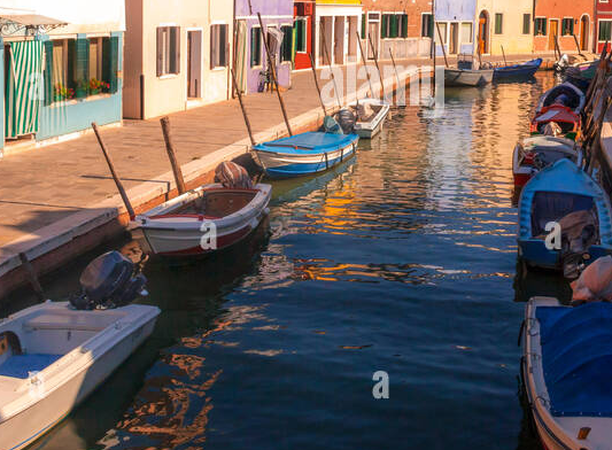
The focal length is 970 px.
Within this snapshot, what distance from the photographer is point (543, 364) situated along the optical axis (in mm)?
9889

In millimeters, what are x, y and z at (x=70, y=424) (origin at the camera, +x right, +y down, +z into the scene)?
(-2541, 2147, 11034)

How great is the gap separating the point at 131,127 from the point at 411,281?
43.0 ft

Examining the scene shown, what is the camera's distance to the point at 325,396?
1161cm

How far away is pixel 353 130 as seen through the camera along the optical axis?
2855 cm

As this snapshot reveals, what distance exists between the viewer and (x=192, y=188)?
19767 mm

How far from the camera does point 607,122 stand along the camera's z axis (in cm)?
3048

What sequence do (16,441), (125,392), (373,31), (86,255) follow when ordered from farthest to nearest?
(373,31), (86,255), (125,392), (16,441)

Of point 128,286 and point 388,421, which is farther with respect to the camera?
point 128,286

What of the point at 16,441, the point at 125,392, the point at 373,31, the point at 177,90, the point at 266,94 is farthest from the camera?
the point at 373,31

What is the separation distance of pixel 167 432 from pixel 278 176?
1316cm

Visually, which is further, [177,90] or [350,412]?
[177,90]

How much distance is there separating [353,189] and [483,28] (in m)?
38.7

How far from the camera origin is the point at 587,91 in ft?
122

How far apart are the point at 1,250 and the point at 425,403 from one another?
661cm

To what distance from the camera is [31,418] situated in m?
10.0

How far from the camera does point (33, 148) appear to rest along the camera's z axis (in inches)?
905

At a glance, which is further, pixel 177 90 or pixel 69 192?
pixel 177 90

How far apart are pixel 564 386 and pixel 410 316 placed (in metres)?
5.23

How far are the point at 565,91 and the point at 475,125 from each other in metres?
3.70

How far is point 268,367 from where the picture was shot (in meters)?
12.5

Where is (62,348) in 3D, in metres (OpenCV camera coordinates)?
(-2.80, 1.41, 11.67)

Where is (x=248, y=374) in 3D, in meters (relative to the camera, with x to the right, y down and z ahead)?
(-0.69, 1.84, 12.33)
